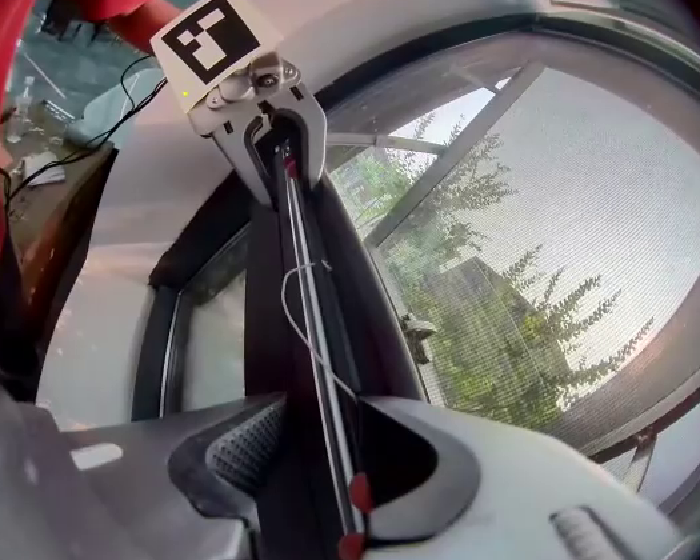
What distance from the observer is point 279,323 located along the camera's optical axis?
12.5cm

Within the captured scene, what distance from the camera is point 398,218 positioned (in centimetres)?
58.3

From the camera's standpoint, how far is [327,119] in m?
0.338

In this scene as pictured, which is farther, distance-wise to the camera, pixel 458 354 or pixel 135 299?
pixel 135 299

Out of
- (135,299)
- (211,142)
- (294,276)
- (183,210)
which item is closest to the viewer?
(294,276)

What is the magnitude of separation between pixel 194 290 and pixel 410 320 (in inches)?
28.02

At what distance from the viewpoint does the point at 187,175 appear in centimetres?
34.8

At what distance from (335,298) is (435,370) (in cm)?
39.9

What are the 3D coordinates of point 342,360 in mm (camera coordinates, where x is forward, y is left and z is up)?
(105, 4, -44)

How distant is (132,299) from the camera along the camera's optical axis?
0.463 metres

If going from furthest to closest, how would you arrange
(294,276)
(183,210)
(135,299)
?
(135,299)
(183,210)
(294,276)

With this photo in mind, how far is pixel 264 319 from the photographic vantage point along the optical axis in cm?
13.3

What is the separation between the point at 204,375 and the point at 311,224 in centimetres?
69.6

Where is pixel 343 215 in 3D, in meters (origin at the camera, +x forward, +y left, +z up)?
(0.147, 0.004, 0.047)

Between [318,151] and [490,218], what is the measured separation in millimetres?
391

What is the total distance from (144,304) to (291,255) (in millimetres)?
768

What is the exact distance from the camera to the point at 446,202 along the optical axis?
1.583 feet

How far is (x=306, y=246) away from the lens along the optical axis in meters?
0.138

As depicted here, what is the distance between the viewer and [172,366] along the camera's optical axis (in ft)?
1.493

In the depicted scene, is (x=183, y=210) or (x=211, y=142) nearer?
(x=211, y=142)

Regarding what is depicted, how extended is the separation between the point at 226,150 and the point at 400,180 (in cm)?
47.5

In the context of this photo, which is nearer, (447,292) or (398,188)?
(447,292)

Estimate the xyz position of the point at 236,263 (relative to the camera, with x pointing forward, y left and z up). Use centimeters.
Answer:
(57.2, 35.1, 5.6)
